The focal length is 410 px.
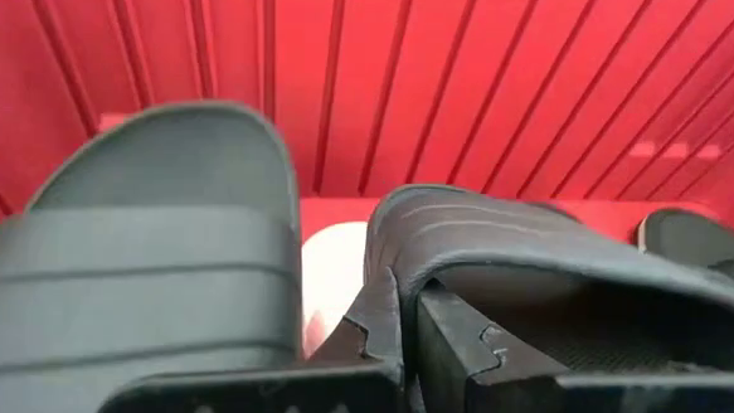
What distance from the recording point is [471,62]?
0.227 metres

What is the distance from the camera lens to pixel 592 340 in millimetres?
128

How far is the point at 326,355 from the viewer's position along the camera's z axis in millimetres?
62

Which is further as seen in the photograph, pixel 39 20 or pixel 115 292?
pixel 39 20

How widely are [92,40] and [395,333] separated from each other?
205 millimetres

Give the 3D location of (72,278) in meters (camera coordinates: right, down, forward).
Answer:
(-0.070, 0.017, 0.096)

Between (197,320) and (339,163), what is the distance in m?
0.180

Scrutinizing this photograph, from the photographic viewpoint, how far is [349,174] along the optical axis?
0.903ft

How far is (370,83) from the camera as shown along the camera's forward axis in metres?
0.228

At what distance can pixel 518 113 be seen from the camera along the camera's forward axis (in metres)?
0.260

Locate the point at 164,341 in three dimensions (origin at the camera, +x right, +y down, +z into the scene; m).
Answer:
(-0.047, 0.031, 0.093)

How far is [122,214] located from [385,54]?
15.6 centimetres

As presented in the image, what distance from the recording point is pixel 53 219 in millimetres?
103

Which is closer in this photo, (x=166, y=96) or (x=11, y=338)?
(x=11, y=338)

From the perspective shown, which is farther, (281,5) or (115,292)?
(281,5)

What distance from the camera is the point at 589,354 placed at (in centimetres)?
12.6

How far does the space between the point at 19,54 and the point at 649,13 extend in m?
0.314
